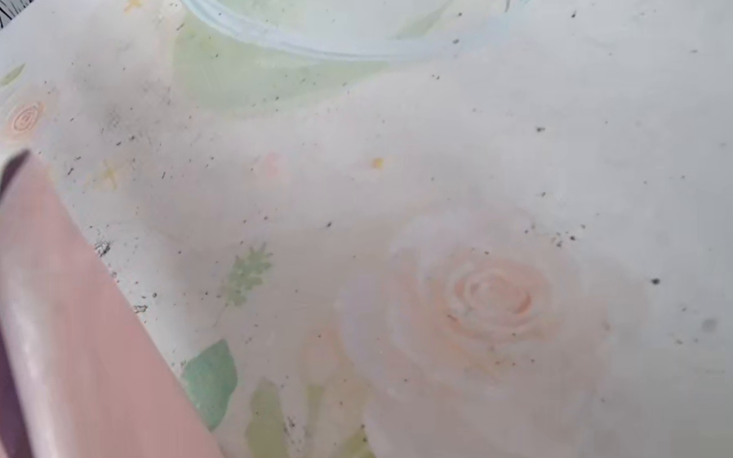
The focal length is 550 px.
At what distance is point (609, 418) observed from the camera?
0.701 ft

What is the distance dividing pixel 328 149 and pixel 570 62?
0.113 metres

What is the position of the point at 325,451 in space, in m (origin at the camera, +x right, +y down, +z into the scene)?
(-0.017, 0.084, 0.221)

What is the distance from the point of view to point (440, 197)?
0.275 m

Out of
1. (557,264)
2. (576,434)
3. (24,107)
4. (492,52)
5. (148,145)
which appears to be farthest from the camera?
(24,107)

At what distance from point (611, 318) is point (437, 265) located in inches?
2.45

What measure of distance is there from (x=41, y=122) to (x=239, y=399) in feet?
0.979

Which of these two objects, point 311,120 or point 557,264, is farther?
point 311,120

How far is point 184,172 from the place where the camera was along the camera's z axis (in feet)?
1.062

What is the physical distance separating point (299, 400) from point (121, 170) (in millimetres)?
200

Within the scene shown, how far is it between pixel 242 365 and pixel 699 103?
0.210 m

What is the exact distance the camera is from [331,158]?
0.303 metres

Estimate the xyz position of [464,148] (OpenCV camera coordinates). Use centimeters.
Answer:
(4.1, -3.4, 28.7)

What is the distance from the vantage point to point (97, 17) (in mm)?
453

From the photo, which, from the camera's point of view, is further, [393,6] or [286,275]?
[393,6]

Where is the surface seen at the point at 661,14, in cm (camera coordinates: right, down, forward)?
(12.1, -8.7, 30.4)

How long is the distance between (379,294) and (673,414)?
10.2 centimetres

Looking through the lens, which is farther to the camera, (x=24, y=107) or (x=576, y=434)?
(x=24, y=107)

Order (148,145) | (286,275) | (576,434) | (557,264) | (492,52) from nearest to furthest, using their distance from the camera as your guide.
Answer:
(576,434), (557,264), (286,275), (492,52), (148,145)

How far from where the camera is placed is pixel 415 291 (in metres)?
0.252

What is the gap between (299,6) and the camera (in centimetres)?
38.0

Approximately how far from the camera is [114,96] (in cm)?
38.5

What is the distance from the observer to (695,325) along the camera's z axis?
0.226 metres
